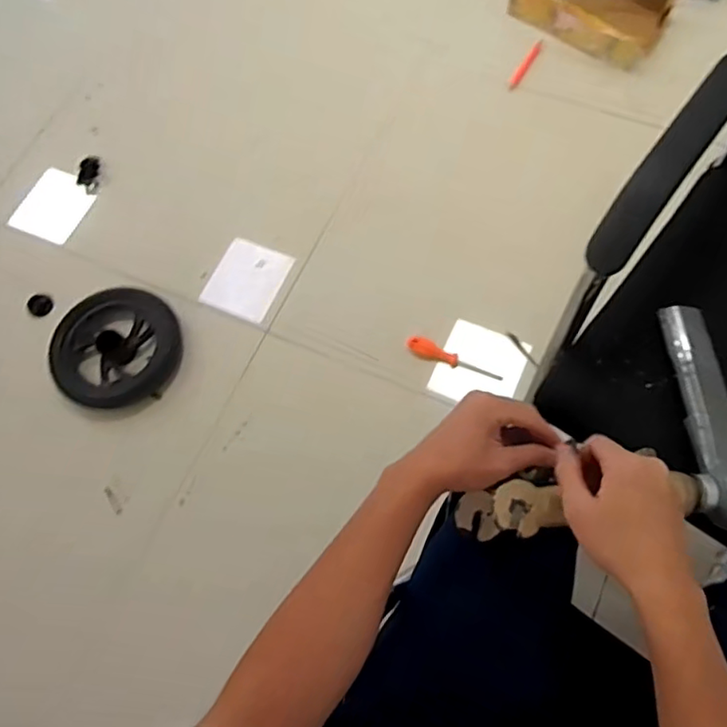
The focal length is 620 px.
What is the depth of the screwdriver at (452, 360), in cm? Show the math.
Edges: (411, 336), (499, 381)
True span parallel to the image plane ~ 19.8 cm
Span in the image = sqrt((499 - 411)**2 + (381 - 336)**2) = 99 px
Depth = focal length * true span / span in the image = 620 * 19.8 / 99 = 124.0 cm
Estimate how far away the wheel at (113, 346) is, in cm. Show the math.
Edges: (48, 348), (183, 348)
True span parallel to the image plane ~ 28.0 cm
Span in the image = 183 - 48 = 135 px
Depth = focal length * true span / span in the image = 620 * 28.0 / 135 = 128.6 cm
